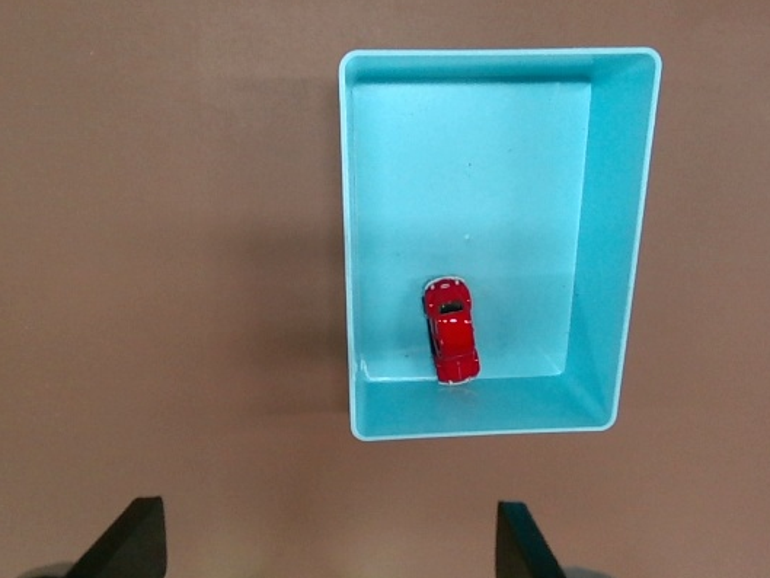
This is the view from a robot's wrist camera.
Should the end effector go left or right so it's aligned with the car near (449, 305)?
right

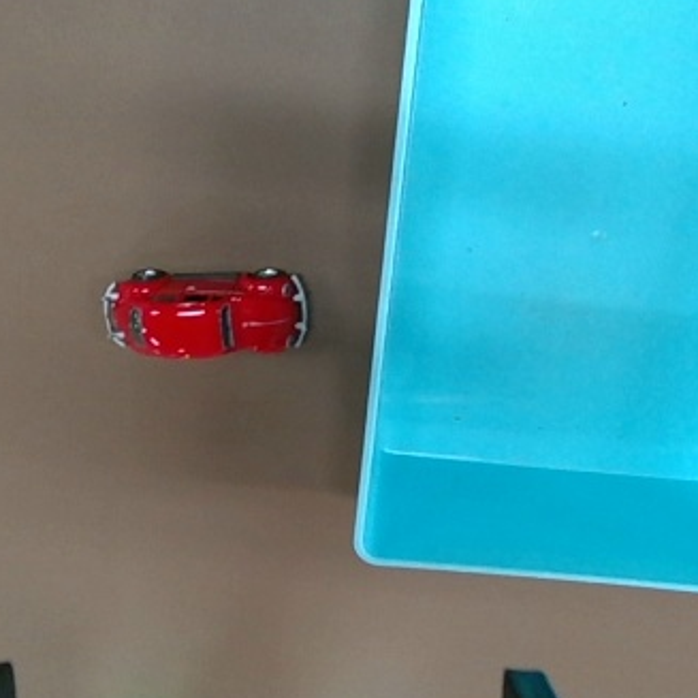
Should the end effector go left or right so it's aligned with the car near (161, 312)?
left

